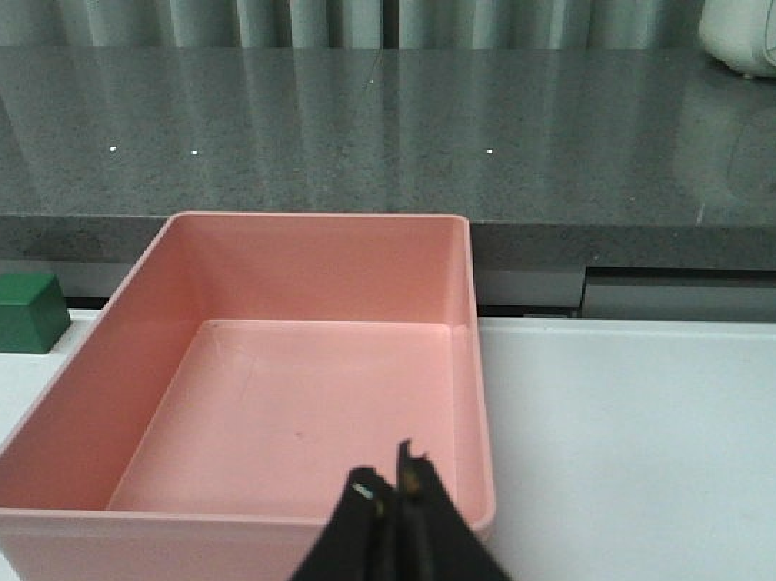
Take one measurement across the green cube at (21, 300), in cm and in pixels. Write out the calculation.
Physical size ≈ 6.7 cm
Edges: (21, 273), (21, 351)
Size in the image = 351 - 273 = 78 px
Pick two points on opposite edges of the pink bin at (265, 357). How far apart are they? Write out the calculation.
Physical size ≈ 23.8 cm
Edges: (17, 425), (486, 425)
Size in the image = 486 - 17 = 469 px
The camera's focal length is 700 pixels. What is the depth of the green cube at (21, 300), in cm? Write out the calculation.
Distance = focal length * physical size / size in the image = 700 * 6.7 / 78 = 60.1 cm
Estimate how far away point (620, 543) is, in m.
0.42
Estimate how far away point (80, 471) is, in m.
0.41
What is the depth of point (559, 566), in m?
0.41
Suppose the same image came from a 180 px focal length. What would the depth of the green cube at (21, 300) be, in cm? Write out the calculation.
Distance = focal length * physical size / size in the image = 180 * 6.7 / 78 = 15.5 cm
